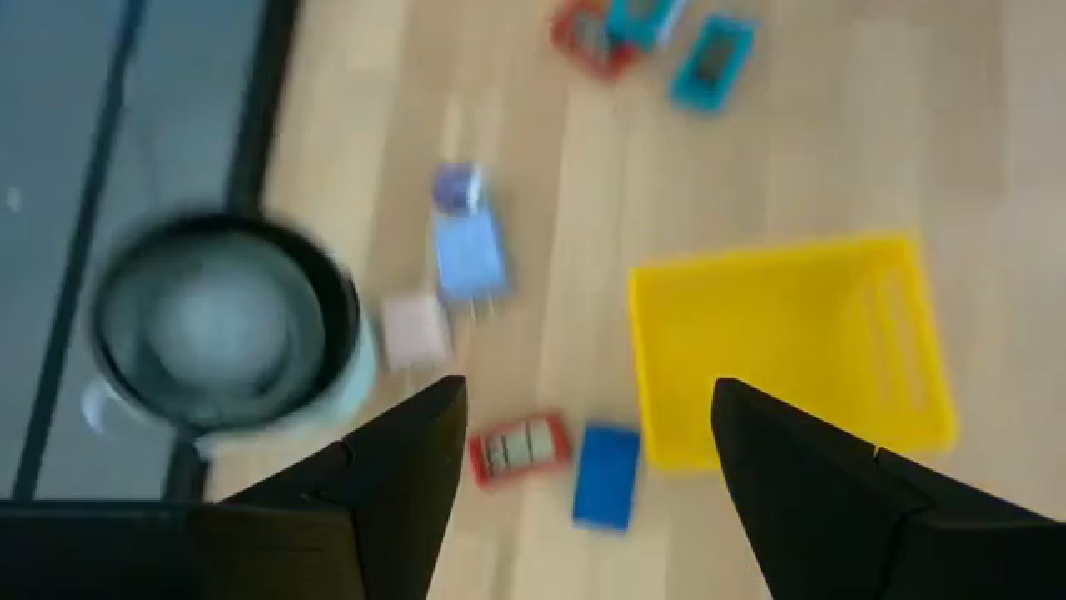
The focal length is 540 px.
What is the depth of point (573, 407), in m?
0.358
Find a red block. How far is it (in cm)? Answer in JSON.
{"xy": [518, 449], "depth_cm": 34.8}
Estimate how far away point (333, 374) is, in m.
0.272
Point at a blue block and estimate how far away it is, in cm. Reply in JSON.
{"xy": [608, 477], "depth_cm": 33.1}
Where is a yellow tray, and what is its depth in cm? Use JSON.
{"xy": [793, 340], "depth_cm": 33.9}
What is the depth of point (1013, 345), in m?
0.317
